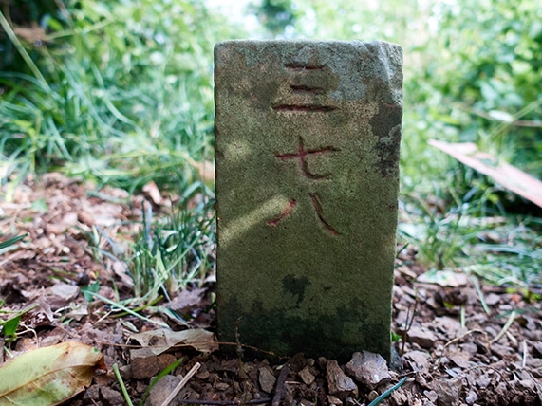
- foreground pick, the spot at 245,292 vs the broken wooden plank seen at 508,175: The spot at 245,292
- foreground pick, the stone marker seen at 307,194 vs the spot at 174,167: The stone marker seen at 307,194
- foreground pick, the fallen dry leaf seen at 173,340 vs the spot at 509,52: The fallen dry leaf seen at 173,340
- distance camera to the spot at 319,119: 49.2 cm
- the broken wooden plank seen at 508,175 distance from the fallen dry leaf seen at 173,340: 59.0 cm
